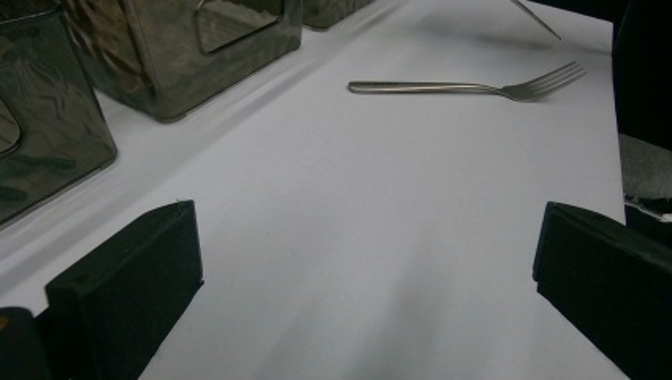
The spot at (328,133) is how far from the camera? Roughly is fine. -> About 224 mm.
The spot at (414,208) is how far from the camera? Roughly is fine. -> About 189 mm.
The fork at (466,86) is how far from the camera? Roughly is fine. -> About 278 mm.
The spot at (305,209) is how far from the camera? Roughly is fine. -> About 179 mm.
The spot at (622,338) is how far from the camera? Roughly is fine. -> About 62 mm.
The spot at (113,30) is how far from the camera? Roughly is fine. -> About 179 mm.
